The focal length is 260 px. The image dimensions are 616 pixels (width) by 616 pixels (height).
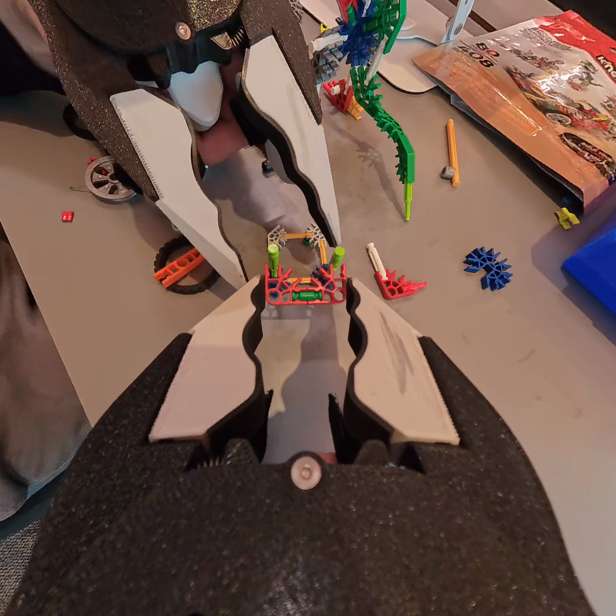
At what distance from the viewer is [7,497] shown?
0.23 meters

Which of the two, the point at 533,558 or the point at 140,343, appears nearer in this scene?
the point at 533,558

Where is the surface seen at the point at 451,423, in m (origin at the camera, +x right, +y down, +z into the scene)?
(0.036, 0.029, 0.065)

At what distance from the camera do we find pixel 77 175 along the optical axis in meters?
0.20

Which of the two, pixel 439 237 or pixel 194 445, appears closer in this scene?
pixel 194 445

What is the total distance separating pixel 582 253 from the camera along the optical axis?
0.19 meters

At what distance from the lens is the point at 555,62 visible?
327mm

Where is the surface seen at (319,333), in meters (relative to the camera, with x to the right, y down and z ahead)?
(0.008, 0.018, 0.181)

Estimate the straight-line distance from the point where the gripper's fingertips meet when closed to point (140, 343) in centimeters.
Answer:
11.4

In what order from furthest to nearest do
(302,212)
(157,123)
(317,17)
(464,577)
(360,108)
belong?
1. (317,17)
2. (360,108)
3. (302,212)
4. (157,123)
5. (464,577)

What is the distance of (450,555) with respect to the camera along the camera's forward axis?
4.1 centimetres

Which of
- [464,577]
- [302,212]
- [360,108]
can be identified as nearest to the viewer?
[464,577]

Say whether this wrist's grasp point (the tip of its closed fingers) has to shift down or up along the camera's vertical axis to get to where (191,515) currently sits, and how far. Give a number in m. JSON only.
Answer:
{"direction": "down", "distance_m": 0.051}

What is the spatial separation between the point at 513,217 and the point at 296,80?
0.23 m

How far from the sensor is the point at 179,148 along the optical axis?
0.12 metres

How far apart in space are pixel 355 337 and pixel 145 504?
81 millimetres

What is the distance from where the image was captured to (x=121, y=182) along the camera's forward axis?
7.65 inches

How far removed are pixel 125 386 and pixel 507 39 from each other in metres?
0.57

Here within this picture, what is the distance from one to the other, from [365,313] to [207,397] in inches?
2.57

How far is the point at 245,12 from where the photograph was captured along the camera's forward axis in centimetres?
11.3

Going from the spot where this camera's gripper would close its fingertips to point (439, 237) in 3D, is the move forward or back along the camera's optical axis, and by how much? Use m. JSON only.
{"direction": "forward", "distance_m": 0.070}

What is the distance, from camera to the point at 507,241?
0.752 feet

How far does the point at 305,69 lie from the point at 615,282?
0.825 feet

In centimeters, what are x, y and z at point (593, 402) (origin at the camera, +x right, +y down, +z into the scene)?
(20.6, 6.9, 18.7)

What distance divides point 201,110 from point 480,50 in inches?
14.77

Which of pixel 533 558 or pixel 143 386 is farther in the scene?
pixel 143 386

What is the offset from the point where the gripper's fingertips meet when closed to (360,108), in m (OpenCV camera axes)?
(0.051, -0.179, 0.099)
